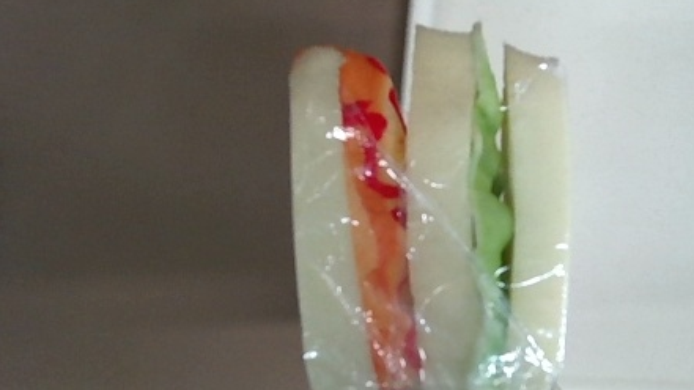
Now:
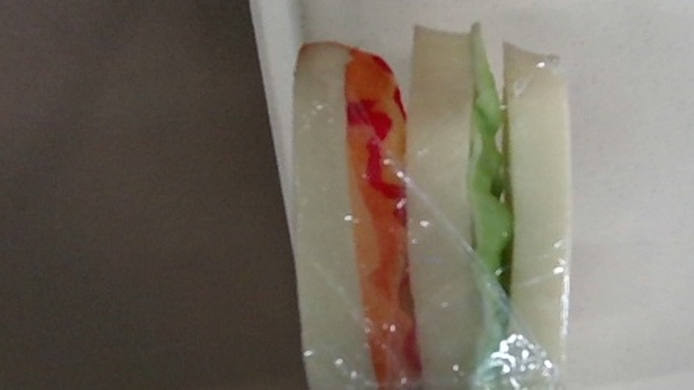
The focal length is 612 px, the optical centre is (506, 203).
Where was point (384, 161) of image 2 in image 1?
moved
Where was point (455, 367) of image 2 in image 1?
moved
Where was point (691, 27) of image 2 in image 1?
[683, 79]
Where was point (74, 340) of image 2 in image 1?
[198, 246]
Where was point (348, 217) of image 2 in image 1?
moved
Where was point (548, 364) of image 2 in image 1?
moved
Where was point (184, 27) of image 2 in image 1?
[347, 30]
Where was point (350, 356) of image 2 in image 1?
moved
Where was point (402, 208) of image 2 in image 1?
moved
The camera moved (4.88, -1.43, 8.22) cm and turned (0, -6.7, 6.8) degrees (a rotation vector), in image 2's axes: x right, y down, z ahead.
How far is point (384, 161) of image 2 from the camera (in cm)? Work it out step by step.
Same point in image 1: it moved, so can't triangulate
Depth by eye ~ 10.7 cm
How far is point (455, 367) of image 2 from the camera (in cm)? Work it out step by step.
Same point in image 1: it moved, so can't triangulate
Depth by eye ~ 10.4 cm
